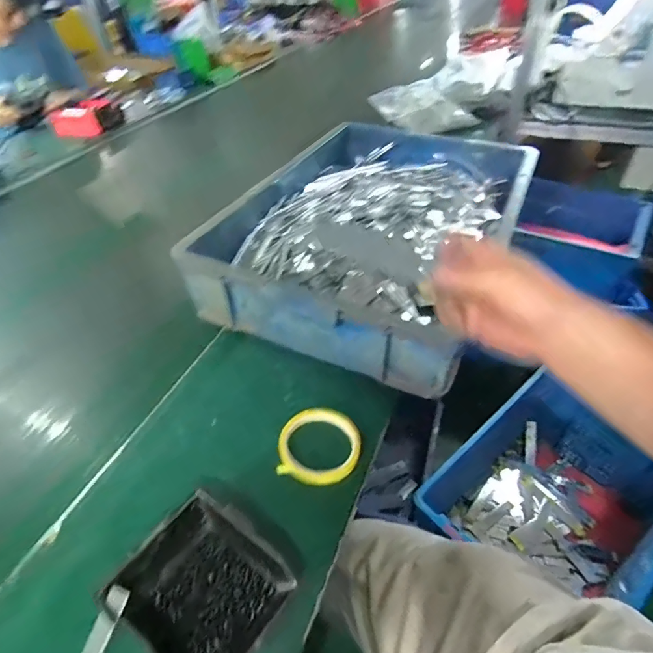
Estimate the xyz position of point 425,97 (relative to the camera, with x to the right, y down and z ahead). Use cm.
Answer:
(33.4, -77.2, 146.1)

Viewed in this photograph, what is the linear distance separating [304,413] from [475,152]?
67.7cm

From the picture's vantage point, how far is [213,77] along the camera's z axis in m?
1.80

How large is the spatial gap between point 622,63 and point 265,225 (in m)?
1.30

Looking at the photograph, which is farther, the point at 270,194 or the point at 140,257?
the point at 140,257

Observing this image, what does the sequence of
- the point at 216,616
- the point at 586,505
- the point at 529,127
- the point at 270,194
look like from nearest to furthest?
1. the point at 216,616
2. the point at 270,194
3. the point at 586,505
4. the point at 529,127

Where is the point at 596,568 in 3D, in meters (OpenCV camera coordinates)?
(0.675, 0.605, 1.087)

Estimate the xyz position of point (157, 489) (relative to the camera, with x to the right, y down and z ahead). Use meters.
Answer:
(-0.206, 0.198, 0.528)

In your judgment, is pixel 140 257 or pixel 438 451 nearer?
pixel 438 451

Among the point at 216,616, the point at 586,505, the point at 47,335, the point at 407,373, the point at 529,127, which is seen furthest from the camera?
the point at 529,127

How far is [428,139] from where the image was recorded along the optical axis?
3.105ft

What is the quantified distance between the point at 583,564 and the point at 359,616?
795 millimetres

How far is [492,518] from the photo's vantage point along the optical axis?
46.09 inches

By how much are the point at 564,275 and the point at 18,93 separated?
6.442 feet

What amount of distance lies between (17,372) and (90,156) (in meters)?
0.67

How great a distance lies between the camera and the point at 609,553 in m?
1.09

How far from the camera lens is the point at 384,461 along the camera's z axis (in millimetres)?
1284

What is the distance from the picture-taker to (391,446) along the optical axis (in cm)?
129.2

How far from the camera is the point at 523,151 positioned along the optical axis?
2.761ft

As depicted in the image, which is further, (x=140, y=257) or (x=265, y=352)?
(x=140, y=257)

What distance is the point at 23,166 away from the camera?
47.39 inches

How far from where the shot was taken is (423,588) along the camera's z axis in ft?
1.78

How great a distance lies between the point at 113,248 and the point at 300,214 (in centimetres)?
92.0
